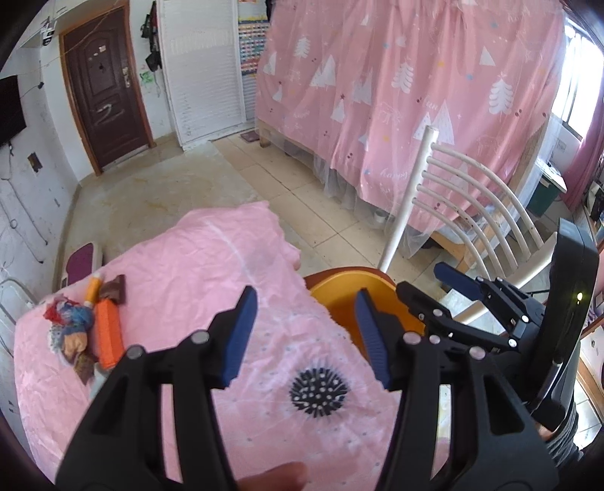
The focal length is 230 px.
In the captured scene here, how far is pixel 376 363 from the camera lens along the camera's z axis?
0.08 metres

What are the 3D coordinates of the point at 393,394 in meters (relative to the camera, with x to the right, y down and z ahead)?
(0.085, 0.149, 0.174)

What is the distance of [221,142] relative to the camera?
2188 millimetres

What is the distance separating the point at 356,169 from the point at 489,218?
37.74 inches

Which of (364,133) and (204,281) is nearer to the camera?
(204,281)

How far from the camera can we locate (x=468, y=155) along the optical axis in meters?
0.80

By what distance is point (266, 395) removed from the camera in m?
0.17

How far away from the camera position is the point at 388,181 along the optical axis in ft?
3.66

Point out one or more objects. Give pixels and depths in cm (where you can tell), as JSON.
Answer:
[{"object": "door", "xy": [106, 87]}, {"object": "pink tablecloth", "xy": [189, 264], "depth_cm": 26.4}, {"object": "pink curtain", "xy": [415, 87], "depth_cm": 85.0}]

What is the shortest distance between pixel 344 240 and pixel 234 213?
1.06 metres

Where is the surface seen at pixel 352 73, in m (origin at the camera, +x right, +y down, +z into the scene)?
(0.265, -0.920, 1.045)

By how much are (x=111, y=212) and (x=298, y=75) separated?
1.88 meters

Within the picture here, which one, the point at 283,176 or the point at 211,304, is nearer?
the point at 211,304

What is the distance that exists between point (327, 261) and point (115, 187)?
87.75 inches

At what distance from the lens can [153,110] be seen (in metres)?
2.02

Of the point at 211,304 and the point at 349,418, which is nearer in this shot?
the point at 349,418

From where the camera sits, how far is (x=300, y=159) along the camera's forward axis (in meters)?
1.68

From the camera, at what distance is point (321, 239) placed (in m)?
1.33
